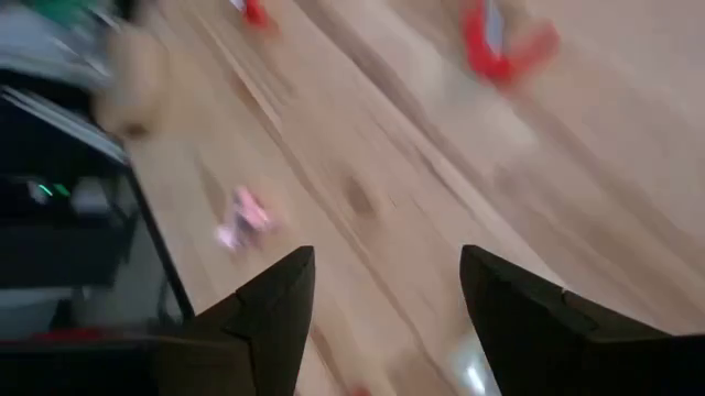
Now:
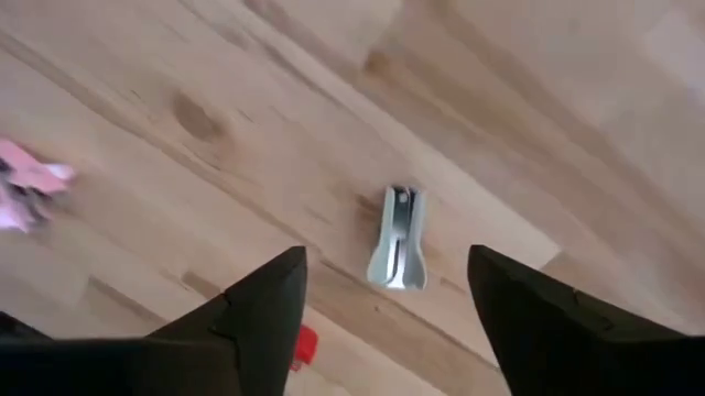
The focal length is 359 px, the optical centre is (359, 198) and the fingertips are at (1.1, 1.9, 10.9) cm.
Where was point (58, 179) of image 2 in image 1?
[262, 219]
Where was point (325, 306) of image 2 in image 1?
[399, 383]
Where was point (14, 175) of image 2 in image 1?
[243, 209]
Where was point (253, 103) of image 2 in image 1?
[401, 195]
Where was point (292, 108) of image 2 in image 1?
[429, 203]
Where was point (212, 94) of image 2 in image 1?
[373, 182]
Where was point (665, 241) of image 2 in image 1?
out of view
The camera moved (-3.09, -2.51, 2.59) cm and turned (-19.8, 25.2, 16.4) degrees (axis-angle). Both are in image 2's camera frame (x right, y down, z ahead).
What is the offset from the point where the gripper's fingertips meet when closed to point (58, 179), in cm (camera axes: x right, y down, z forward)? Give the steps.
Same point in image 1: (262, 219)
Lens distortion: small
Without the rotation = (262, 219) rotated by (19.8, -25.2, -16.4) degrees = (42, 143)
Parallax in y = 143 − 179 = -36 px
Pixels from centre = 143 − 198 = -55 px
Depth = (focal length × move down − pixels from centre × move ahead) ÷ parallax = (359 × (-2.51) − (-55) × 2.59) ÷ (-36) = (-901.09 − (-142.45)) ÷ (-36) = -758.64 ÷ (-36) = 21.1 cm
Right of the camera ≈ -18.0 cm
Down from the camera ≈ -1.1 cm
Offset = (right, down, depth) − fingertips = (-18.0, -1.1, 21.1) − (1.1, 1.9, 10.9) = (-19.1, -3.0, 10.2) cm
Between the fingers? no
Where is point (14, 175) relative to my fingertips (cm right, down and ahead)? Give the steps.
Same point in image 1: (243, 209)
Lens distortion: small
Without the rotation = (243, 209) rotated by (19.8, -25.2, -16.4) degrees = (5, 138)
Parallax in y = 138 − 175 = -37 px
Pixels from centre = 138 − 198 = -60 px
Depth = (focal length × move down − pixels from centre × move ahead) ÷ parallax = (359 × (-2.51) − (-60) × 2.59) ÷ (-37) = (-901.09 − (-155.4)) ÷ (-37) = -745.69 ÷ (-37) = 20.2 cm
Right of the camera ≈ -19.7 cm
Down from the camera ≈ -1.3 cm
Offset = (right, down, depth) − fingertips = (-19.7, -1.3, 20.2) − (1.1, 1.9, 10.9) = (-20.8, -3.2, 9.3) cm
Between the fingers? no
